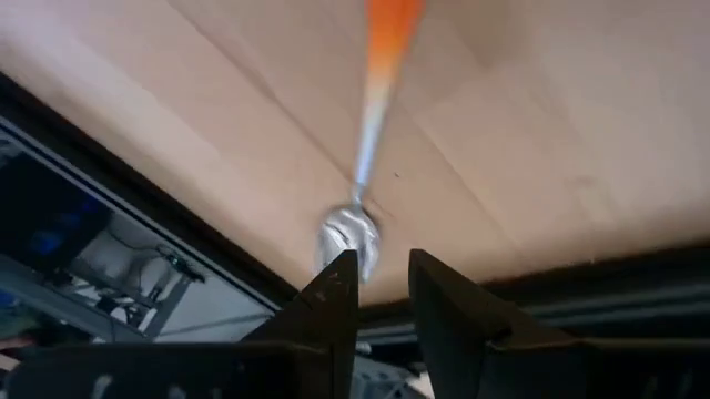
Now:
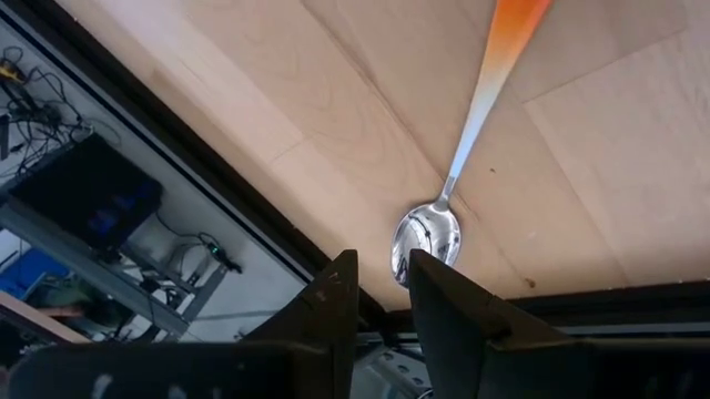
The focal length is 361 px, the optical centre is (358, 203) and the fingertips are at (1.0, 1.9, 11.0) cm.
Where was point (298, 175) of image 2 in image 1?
[222, 190]
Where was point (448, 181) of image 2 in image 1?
[357, 188]
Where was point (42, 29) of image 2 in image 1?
out of view
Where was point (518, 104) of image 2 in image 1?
[408, 117]
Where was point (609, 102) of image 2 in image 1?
[482, 111]
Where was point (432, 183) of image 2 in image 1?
[344, 189]
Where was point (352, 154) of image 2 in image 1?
[266, 167]
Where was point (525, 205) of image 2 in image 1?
[431, 206]
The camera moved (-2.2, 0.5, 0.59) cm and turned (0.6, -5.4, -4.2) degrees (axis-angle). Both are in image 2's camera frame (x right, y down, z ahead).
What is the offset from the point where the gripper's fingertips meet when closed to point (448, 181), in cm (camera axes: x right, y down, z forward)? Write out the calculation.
In image 1: (357, 188)
Lens distortion: small
Corrected for the turn = (357, 188) rotated by (-0.6, 5.4, 4.2) degrees = (392, 193)
Shift in x = 392 − 448 = -56 px
Pixels from centre = 392 − 358 = 34 px
Depth = (focal length × move right − pixels from centre × move ahead) ÷ shift = (361 × (-2.2) − 34 × 0.59) ÷ (-56) = (-794.2 − 20.06) ÷ (-56) = -814.26 ÷ (-56) = 14.5 cm
Right of the camera = (x − centre x) × depth ÷ focal length = (448 − 358) × 14.5 ÷ 361 = 3.6 cm
Down from the camera = (y − centre y) × depth ÷ focal length = (181 − 203) × 14.5 ÷ 361 = -0.9 cm
From the fingertips = (right, down, depth) − fingertips = (3.6, -0.9, 14.5) − (1.0, 1.9, 11.0) = (2.6, -2.8, 3.5) cm
Between the fingers? no
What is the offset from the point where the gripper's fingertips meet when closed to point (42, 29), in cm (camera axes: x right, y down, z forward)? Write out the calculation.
In image 1: out of view, so can't triangulate
Estimated depth ≈ 16.9 cm
Right of the camera ≈ -15.0 cm
Down from the camera ≈ -8.3 cm
From the fingertips = (right, down, depth) − fingertips = (-15.0, -8.3, 16.9) − (1.0, 1.9, 11.0) = (-16.0, -10.2, 5.9) cm
Between the fingers? no
